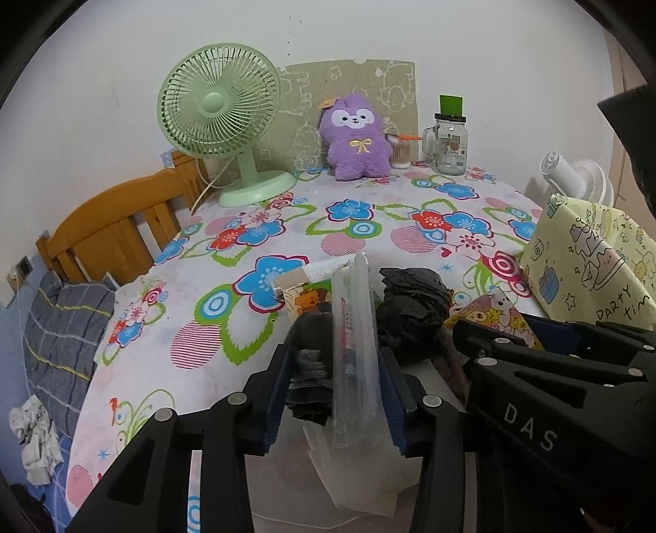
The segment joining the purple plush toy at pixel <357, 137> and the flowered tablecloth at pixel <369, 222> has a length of 9.4 inches.
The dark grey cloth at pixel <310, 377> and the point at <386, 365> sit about 1.5 inches from each other.
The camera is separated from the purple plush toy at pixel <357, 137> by 17.5 inches.
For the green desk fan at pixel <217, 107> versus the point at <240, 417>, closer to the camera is the point at <240, 417>.
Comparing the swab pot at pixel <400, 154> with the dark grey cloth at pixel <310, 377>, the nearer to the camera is the dark grey cloth.
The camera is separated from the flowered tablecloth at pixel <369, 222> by 13.2 inches.
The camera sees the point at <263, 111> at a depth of 13.3 inches.
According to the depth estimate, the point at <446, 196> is 15.4 inches from the camera.
